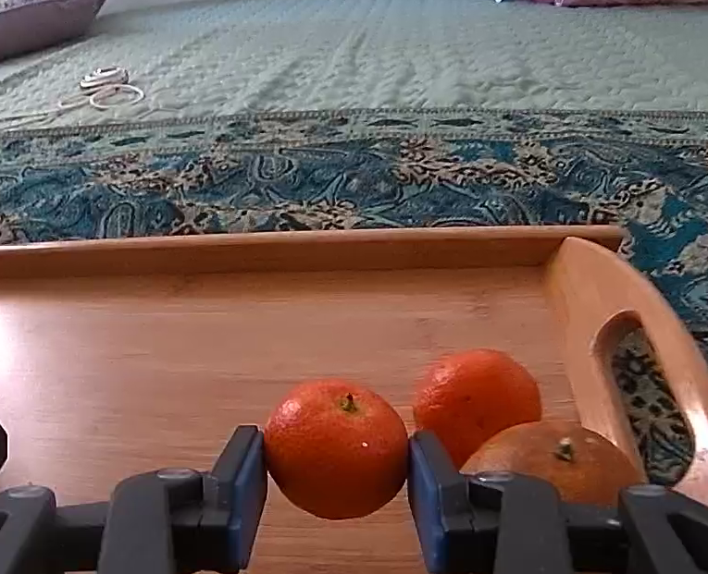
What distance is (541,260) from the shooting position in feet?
1.045

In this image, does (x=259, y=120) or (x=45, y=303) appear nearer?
(x=45, y=303)

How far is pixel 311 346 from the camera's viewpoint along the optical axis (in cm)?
28.1

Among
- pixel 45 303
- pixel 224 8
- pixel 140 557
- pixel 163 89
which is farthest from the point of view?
pixel 224 8

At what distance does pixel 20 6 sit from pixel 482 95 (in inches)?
39.20

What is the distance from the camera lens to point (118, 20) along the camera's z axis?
141.9cm

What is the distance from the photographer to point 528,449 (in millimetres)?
161

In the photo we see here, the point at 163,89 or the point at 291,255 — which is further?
the point at 163,89

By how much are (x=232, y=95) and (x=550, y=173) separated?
377 millimetres

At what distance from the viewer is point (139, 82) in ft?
2.627

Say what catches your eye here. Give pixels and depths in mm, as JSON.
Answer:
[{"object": "tray", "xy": [252, 246], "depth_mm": 329}, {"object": "orange tangerine", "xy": [335, 458], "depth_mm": 136}]

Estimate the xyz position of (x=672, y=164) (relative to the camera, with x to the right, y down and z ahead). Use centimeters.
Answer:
(22.4, -8.6, 44.5)

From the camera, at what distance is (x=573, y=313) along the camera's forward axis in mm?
273

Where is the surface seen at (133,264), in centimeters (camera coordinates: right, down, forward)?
(-11.1, -1.1, 33.8)

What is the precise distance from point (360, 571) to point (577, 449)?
0.072 meters

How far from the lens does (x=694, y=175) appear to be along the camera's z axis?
1.413ft

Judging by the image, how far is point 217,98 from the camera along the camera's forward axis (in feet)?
2.221

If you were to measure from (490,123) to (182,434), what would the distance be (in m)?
0.382
